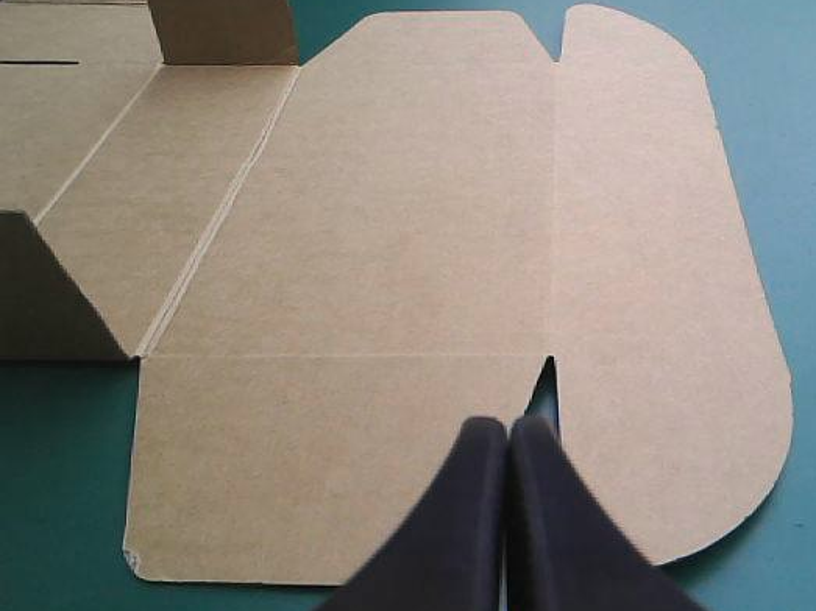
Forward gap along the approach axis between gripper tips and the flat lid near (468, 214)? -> 30.1 cm.
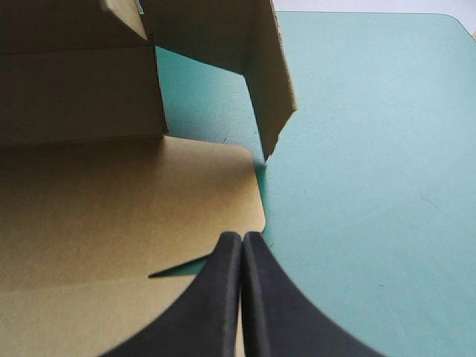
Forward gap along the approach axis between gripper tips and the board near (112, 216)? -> 18.3 cm.
